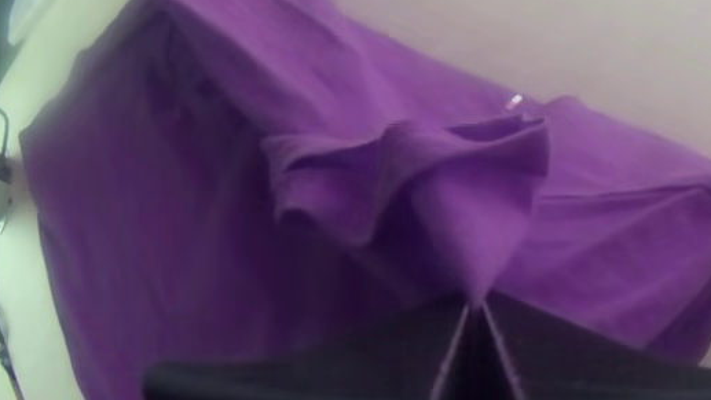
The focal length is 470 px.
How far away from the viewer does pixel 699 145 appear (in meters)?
0.192

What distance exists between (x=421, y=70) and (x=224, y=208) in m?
0.142

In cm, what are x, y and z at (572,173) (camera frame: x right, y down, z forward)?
(9.7, -1.1, 19.6)

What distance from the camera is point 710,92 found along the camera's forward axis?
0.643 ft

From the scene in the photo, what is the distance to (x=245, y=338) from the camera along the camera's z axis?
24.7 centimetres

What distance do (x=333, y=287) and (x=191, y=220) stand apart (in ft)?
0.387

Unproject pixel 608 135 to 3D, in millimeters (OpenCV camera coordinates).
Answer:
(121, -31, 204)

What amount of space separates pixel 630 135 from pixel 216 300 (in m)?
0.245

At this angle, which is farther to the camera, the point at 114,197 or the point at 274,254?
the point at 114,197

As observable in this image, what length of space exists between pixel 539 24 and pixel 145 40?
34.0cm

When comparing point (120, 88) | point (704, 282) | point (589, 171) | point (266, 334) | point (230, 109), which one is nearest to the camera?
point (704, 282)

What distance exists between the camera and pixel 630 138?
0.201 metres

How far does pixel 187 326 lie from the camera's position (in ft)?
0.900

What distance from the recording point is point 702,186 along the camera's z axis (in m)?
0.168

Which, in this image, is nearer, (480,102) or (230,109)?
(480,102)

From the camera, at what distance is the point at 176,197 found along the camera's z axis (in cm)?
30.8

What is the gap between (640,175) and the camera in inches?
7.24
